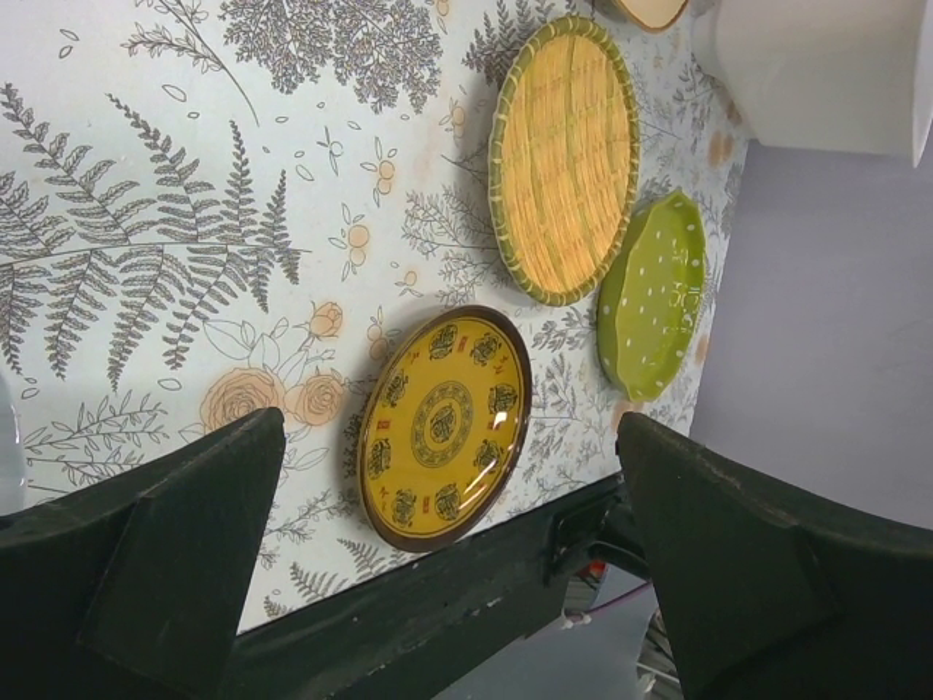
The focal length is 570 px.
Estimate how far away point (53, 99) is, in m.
0.178
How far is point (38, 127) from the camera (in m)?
0.177
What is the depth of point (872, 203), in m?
0.649
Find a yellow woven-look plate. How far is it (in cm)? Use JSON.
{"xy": [564, 130], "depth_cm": 37.5}
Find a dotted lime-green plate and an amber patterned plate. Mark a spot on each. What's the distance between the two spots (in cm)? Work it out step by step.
Dotted lime-green plate: at (652, 285), depth ≈ 53.8 cm
Amber patterned plate: at (445, 422), depth ≈ 35.4 cm
Gap in the image plane ≈ 22.0 cm
Depth gap = 53.8 − 35.4 = 18.4 cm
Distance = √(gap in the image plane² + depth gap²) = √(22.0² + 18.4²) = 28.7 cm
